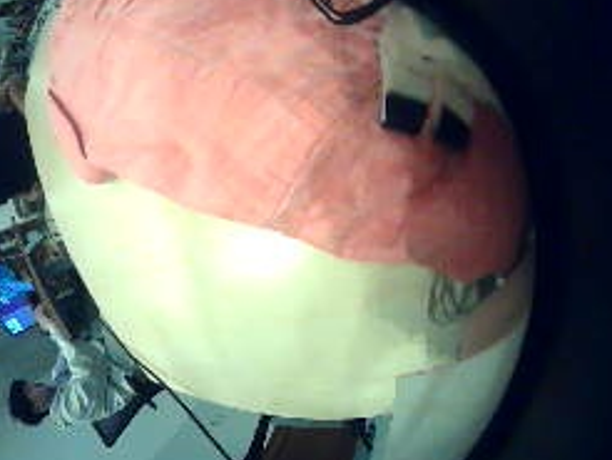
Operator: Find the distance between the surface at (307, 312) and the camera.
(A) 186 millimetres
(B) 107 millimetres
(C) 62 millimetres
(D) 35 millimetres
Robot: B
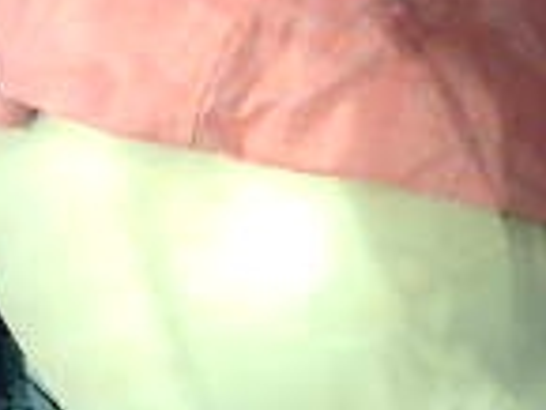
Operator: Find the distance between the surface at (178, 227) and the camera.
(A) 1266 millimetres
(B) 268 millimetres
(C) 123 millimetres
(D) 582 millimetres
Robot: C
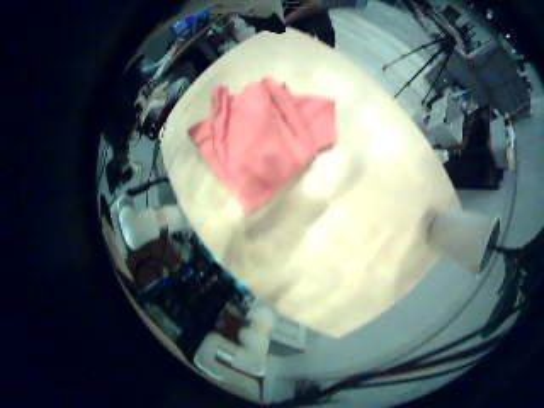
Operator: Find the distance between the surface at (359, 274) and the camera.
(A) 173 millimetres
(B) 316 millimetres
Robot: B
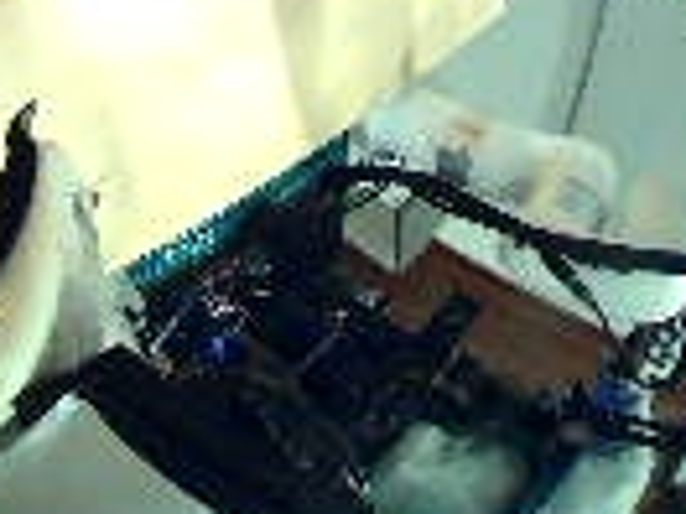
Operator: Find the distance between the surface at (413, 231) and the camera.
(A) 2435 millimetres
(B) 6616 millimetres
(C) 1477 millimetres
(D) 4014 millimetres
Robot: C
